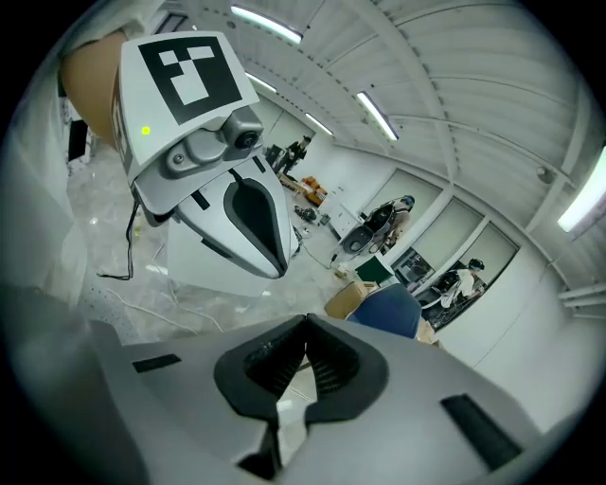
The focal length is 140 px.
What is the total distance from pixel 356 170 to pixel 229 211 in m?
5.54

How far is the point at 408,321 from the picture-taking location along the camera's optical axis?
2.654ft

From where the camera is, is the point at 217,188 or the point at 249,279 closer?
the point at 217,188

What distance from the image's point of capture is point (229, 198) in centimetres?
10.0

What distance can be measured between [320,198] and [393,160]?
2.83 m

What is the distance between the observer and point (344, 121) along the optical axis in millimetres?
3695

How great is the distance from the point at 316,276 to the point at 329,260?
2.472 feet

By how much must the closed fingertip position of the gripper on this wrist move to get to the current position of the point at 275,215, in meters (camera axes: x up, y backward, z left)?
(0.083, -0.035, 0.024)

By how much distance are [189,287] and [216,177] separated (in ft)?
3.71

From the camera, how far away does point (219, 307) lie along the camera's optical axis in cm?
89.2

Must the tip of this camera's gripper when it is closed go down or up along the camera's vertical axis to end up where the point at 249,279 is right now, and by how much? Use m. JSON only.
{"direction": "down", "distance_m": 0.202}

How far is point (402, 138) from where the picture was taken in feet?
8.27

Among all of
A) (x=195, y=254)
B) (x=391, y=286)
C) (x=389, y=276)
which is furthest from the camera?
(x=389, y=276)

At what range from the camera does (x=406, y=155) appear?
296.1 centimetres

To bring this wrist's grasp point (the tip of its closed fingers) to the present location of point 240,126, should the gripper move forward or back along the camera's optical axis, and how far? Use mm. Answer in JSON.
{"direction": "back", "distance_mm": 31}

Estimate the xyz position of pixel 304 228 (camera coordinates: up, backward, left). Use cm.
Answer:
(35.0, -294.6, 3.9)

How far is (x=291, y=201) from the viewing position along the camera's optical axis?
4.12 metres

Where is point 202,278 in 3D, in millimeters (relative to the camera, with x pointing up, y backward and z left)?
(-226, -868, 729)

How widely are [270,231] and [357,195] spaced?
4732 mm

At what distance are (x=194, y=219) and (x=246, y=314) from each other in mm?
1120

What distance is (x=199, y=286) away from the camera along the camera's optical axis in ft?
2.96

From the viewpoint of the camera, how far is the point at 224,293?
1002 mm

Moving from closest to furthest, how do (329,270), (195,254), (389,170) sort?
(195,254), (329,270), (389,170)

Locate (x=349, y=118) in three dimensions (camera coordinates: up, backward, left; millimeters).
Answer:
(3724, -3317, -1275)

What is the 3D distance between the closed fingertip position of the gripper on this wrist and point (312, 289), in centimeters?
165.6

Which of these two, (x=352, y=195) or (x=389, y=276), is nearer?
(x=389, y=276)

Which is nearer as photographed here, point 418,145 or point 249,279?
point 249,279
